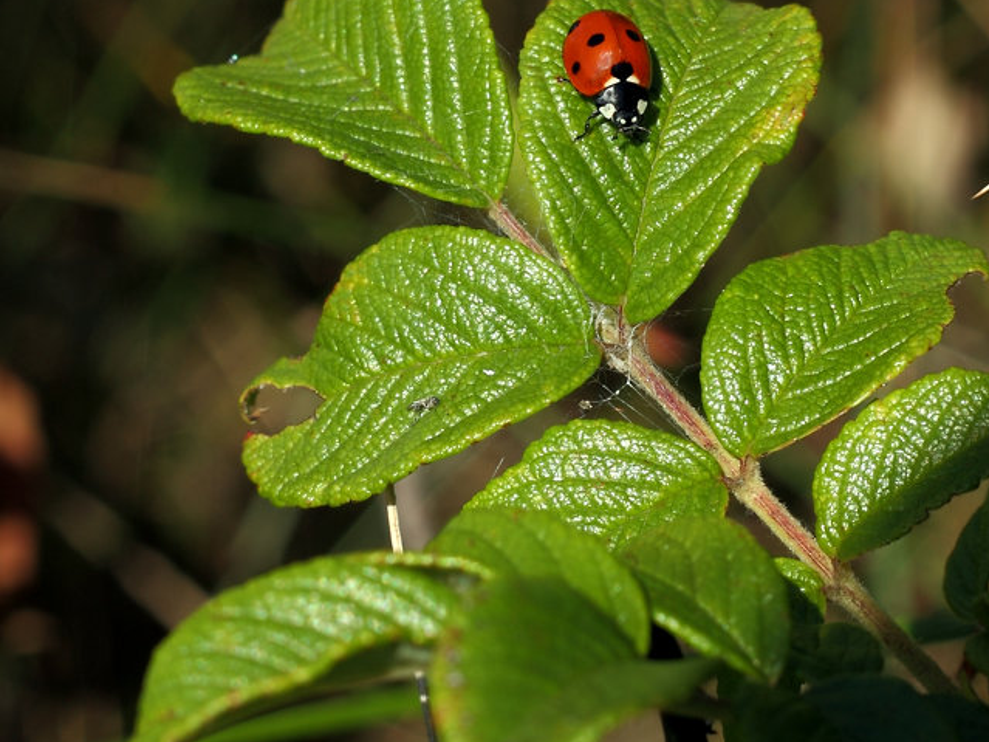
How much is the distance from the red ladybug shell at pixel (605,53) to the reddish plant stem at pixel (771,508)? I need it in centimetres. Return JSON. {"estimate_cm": 3.2}
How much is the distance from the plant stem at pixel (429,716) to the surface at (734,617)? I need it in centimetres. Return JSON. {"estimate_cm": 4.2}
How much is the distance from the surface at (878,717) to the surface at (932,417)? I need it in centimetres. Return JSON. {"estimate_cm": 2.4}
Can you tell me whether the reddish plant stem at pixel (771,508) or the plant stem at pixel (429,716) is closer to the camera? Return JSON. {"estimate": "reddish plant stem"}
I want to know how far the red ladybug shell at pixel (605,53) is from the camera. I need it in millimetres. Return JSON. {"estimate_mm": 132}
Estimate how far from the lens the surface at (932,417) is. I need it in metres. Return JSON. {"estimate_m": 0.116}
